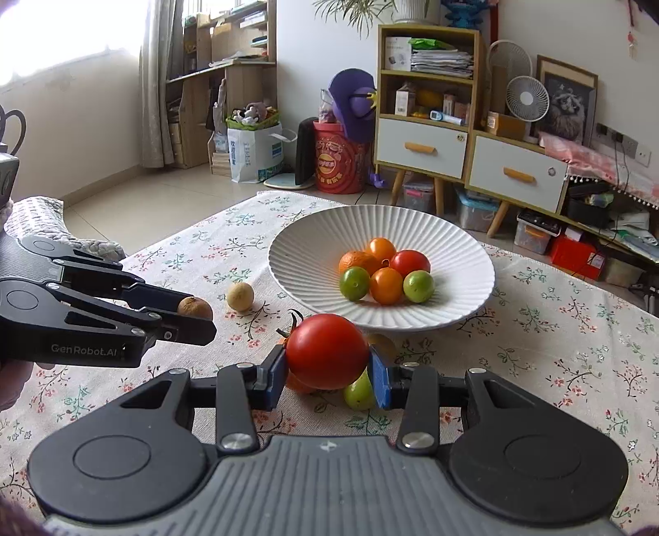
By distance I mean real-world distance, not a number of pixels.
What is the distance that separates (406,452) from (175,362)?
0.717 feet

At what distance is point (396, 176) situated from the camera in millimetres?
1214

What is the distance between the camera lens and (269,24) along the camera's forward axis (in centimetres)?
132.0

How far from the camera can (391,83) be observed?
1.032 meters

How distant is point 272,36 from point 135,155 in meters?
1.338

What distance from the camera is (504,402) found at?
0.237 feet

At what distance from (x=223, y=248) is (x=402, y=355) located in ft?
0.826

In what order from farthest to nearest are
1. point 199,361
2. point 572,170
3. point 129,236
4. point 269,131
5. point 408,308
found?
point 269,131
point 129,236
point 572,170
point 408,308
point 199,361

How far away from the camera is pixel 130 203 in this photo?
146.8 centimetres

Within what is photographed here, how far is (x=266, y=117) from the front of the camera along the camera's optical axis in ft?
4.795

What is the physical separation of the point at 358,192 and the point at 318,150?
27.9cm

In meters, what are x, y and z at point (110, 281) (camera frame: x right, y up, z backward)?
(-0.144, -0.001, -0.168)

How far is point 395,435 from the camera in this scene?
0.564 feet

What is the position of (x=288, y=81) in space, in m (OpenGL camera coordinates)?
(-0.223, 1.144, -1.491)

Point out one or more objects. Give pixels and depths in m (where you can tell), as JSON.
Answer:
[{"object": "red tomato", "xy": [328, 351], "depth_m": 0.121}, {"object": "grey cushion", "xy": [37, 219]}, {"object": "green fruit", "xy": [359, 392], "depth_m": 0.180}]

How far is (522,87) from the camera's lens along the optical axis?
79.8cm

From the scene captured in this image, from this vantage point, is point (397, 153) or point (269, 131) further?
point (269, 131)

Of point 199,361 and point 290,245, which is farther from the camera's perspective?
point 290,245
